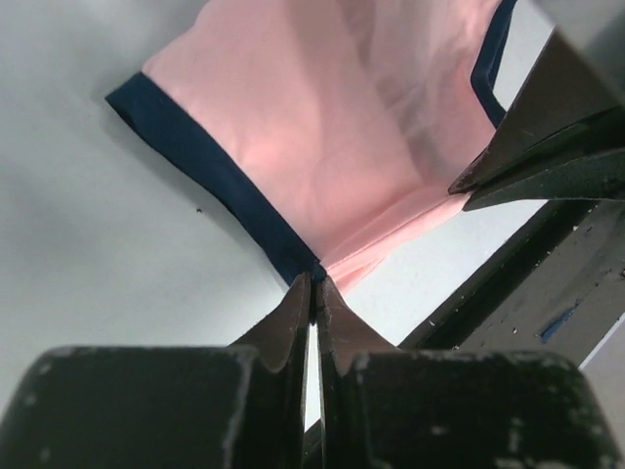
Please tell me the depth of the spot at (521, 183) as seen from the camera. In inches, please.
5.1 inches.
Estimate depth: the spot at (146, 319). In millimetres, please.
160 millimetres.
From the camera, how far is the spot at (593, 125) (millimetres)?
101 millimetres.
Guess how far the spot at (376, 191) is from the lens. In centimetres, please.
19.1 centimetres.
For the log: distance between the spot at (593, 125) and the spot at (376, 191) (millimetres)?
101 millimetres.
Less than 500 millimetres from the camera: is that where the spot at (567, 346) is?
Yes.
